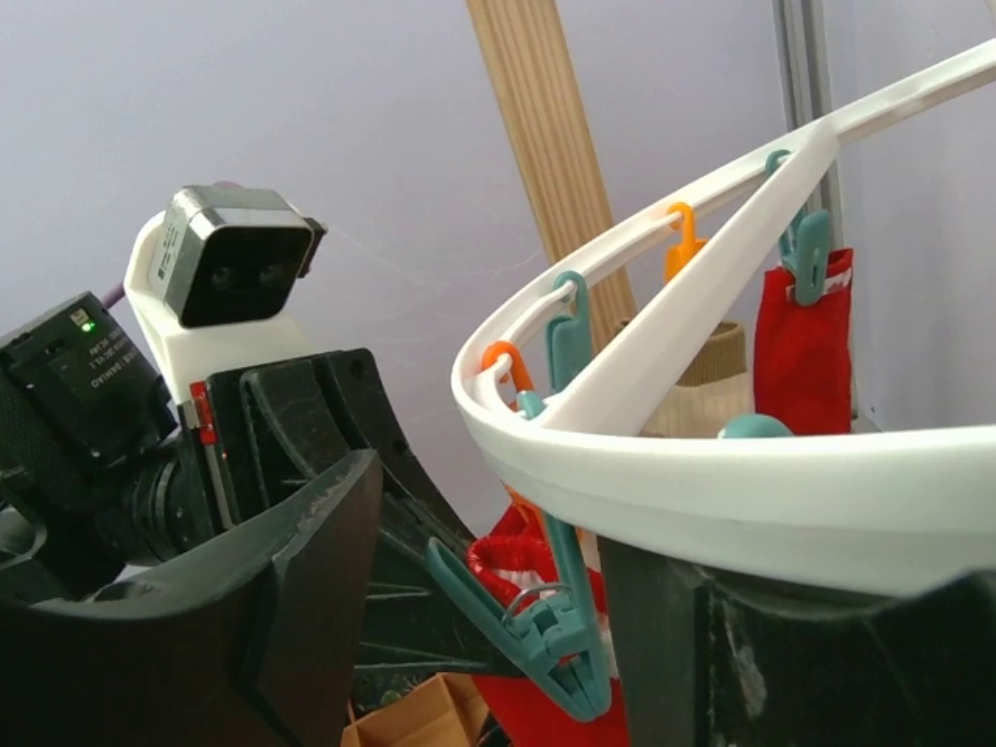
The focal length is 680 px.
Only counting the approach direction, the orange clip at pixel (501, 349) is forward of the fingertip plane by 43 mm.
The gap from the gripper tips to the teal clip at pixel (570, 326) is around 62 mm.
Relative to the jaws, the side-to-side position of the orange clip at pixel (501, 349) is 5 mm to the right.
